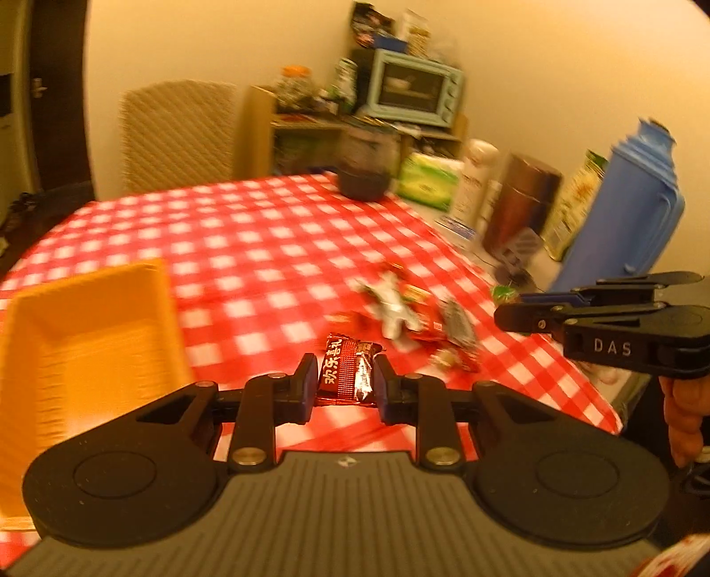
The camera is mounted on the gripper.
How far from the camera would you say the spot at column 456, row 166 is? Roughly 70.1 centimeters.
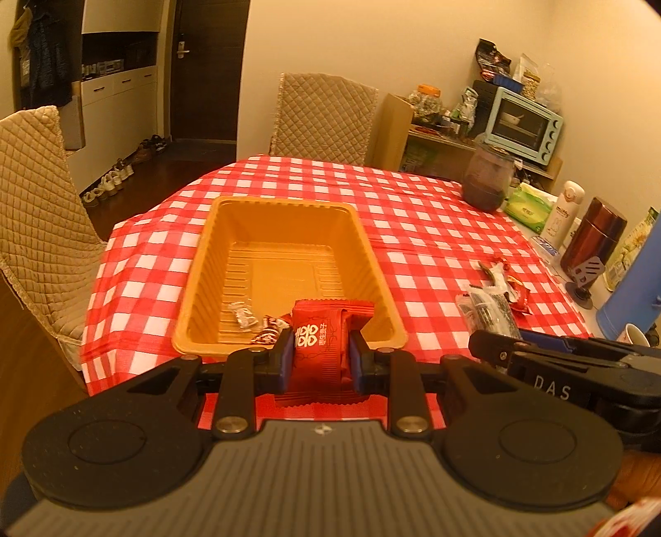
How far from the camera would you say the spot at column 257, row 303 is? Roughly 37.5 centimeters.
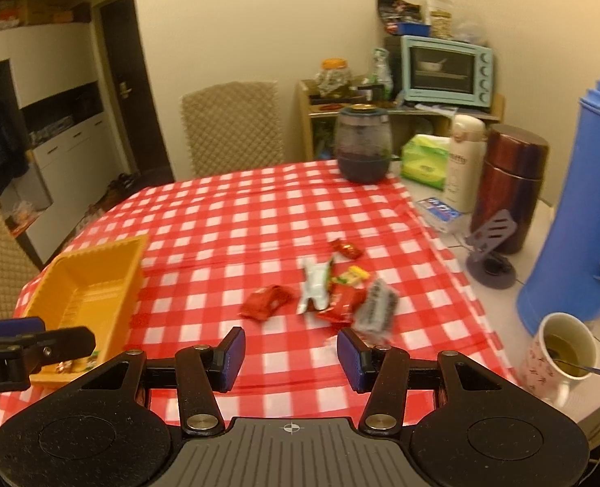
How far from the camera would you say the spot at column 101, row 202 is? Roughly 246.4 centimeters.
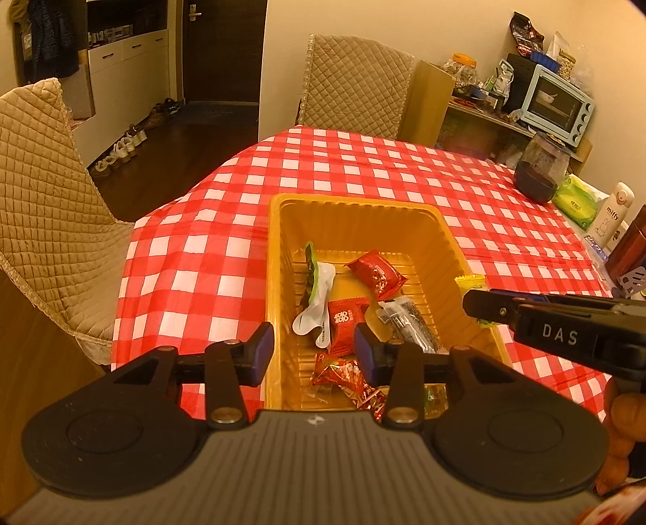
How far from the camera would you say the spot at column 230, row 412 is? Roughly 6.1 centimeters.
